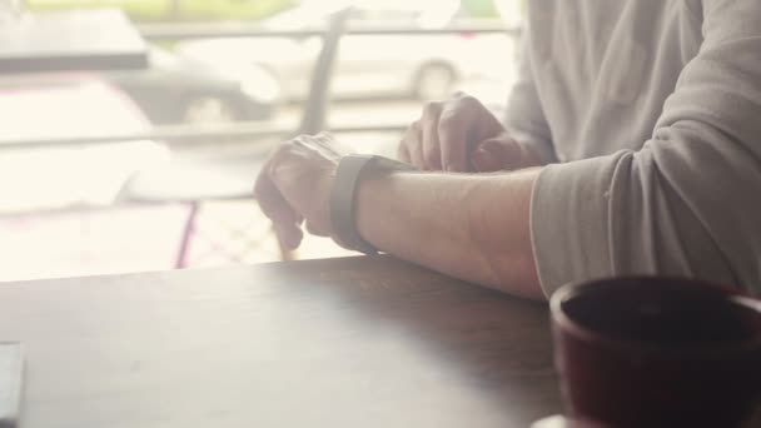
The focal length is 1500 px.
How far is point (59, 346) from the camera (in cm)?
101.2
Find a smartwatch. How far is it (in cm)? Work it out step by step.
Location: (348, 197)
Edges: (342, 243), (367, 155)
Apparent size = √((367 - 342)² + (243 - 155)²) = 91 px
Actual size ≈ 7.4 cm
Depth = focal length × actual size / apparent size = 1500 × 7.4 / 91 = 122.0 cm
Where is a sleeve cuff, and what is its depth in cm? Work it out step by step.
Location: (572, 222)
Edges: (550, 295), (581, 160)
Apparent size = √((581 - 550)² + (295 - 160)²) = 139 px
Actual size ≈ 9.7 cm
Depth = focal length × actual size / apparent size = 1500 × 9.7 / 139 = 104.7 cm
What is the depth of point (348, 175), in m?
1.22
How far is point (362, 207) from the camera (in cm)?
120.7
